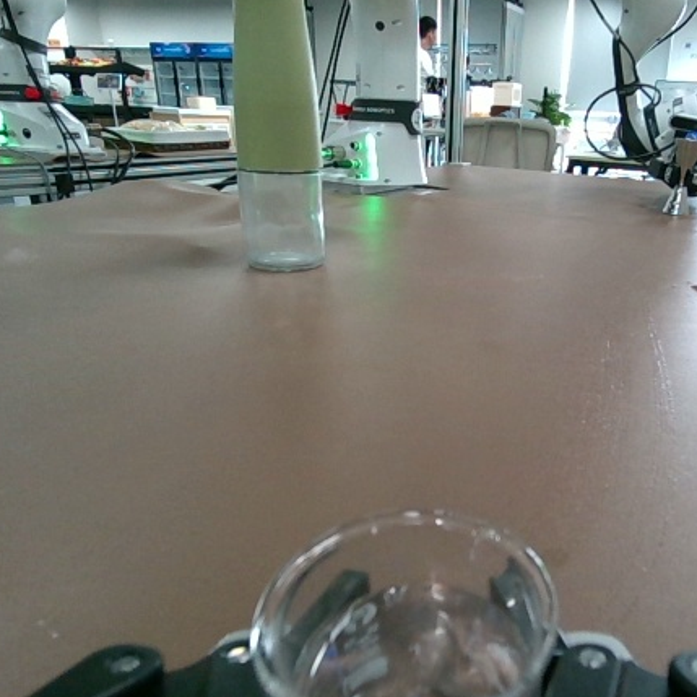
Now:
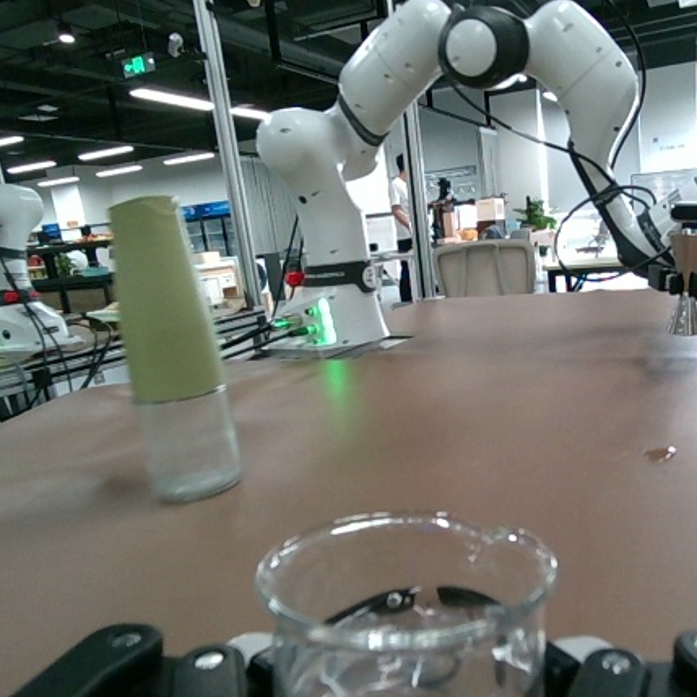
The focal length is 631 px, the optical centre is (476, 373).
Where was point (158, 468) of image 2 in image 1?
[254, 237]
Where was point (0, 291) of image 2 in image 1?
[21, 85]
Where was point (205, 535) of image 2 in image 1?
[306, 292]
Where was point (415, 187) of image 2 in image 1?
[456, 45]
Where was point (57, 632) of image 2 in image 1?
[204, 333]
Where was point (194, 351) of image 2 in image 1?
[300, 128]
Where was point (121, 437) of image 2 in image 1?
[188, 224]
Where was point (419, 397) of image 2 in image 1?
[470, 230]
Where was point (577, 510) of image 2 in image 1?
[639, 313]
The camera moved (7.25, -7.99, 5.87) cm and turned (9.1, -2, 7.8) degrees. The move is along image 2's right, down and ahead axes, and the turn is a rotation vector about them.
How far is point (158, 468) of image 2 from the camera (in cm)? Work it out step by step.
Match in image 1: (254, 237)
Lens distortion: small
Corrected for the turn = (254, 237) rotated by (-9.1, 2, -7.8) degrees = (273, 369)
Shift in x = 273 - 158 = 115 px
Pixels from centre = 273 - 476 = -203 px
Depth = (focal length × move right - pixels from centre × move ahead) / shift = (631 × 7.25 - (-203) × 5.87) / 115 = (4574.75 - (-1191.61)) / 115 = 5766.36 / 115 = 50.1 cm
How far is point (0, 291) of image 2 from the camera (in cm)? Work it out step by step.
Match in image 1: (21, 85)
Lens distortion: small
Corrected for the turn = (21, 85) rotated by (-9.1, 2, -7.8) degrees = (49, 261)
Shift in x = 49 - 0 = 49 px
Pixels from centre = 49 - 476 = -427 px
Depth = (focal length × move right - pixels from centre × move ahead) / shift = (631 × 7.25 - (-427) × 5.87) / 49 = (4574.75 - (-2506.49)) / 49 = 7081.24 / 49 = 144.5 cm
